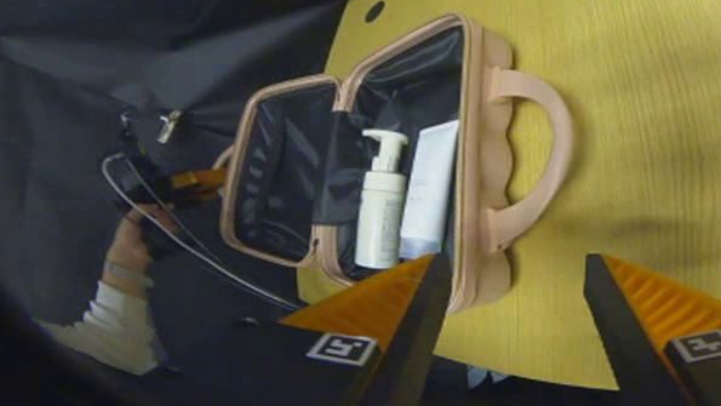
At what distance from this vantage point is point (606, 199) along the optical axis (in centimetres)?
23.0

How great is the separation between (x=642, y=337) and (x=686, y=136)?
8.12 inches

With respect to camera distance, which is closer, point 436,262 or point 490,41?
point 436,262

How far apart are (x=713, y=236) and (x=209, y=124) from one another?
0.87m

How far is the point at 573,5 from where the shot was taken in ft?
0.84

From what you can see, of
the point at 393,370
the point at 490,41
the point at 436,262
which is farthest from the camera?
the point at 490,41

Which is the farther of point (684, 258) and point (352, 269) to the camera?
point (352, 269)

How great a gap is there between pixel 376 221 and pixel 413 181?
2.47 inches

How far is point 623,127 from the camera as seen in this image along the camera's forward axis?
219 millimetres

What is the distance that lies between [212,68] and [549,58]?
62.9 centimetres

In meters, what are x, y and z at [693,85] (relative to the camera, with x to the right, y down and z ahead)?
(0.232, -0.090, 0.167)

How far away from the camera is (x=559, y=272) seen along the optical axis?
0.26m

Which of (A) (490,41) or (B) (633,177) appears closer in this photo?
(B) (633,177)

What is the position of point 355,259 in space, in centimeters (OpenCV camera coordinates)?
(-0.9, 7.2, 40.9)

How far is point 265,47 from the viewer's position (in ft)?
2.24

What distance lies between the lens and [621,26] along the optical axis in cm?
21.7

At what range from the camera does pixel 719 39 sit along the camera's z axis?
14.1cm

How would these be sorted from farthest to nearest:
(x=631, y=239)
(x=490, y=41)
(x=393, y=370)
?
(x=490, y=41), (x=631, y=239), (x=393, y=370)

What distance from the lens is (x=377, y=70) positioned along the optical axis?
0.44 meters

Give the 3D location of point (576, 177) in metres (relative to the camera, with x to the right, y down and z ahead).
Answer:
(0.168, -0.020, 0.253)

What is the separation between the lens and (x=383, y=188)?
1.279 feet

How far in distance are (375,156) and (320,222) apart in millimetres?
111

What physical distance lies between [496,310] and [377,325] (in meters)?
0.25
